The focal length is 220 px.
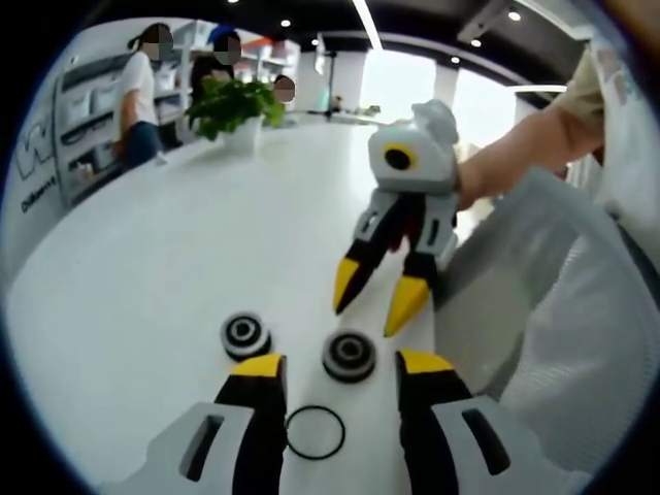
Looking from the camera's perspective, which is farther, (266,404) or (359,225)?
(359,225)

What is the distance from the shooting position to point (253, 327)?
0.160 meters

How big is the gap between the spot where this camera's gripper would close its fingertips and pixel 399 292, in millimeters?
67

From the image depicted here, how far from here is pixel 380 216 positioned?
0.202m

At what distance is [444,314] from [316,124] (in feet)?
5.435

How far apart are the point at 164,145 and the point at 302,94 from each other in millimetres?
3596

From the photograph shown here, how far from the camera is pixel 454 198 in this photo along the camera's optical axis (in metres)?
0.168

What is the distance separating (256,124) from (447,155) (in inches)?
28.35

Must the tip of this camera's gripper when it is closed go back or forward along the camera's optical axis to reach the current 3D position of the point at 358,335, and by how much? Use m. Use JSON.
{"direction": "forward", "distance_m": 0.051}

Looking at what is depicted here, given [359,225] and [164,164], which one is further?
[164,164]

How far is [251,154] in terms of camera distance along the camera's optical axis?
651mm

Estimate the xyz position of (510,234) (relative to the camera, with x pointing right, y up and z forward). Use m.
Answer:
(0.186, 0.021, 0.181)

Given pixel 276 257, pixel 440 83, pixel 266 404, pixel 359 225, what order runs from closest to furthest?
pixel 266 404 < pixel 359 225 < pixel 276 257 < pixel 440 83

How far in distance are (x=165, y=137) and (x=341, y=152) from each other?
7.178 feet

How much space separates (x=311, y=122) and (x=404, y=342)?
71.56 inches

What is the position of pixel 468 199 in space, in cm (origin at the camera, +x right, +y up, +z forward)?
(15.5, 6.5, 22.1)

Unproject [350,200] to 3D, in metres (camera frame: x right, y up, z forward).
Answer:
(0.023, 0.100, 0.401)

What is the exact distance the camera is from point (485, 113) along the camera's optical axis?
3.273m

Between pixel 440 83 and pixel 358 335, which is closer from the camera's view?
pixel 358 335

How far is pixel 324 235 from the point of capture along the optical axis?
30.4 centimetres

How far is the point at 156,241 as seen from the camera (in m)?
0.261

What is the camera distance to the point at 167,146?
1.449 meters

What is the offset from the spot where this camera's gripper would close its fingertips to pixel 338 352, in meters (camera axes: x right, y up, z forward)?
(-0.003, -0.015, 0.037)

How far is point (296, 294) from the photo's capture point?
21.9 centimetres

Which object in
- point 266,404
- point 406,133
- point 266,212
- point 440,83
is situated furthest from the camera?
point 440,83

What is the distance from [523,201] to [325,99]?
2.057 metres

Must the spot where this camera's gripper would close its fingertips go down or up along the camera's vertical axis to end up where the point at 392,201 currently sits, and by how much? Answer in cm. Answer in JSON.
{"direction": "up", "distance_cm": 10.9}
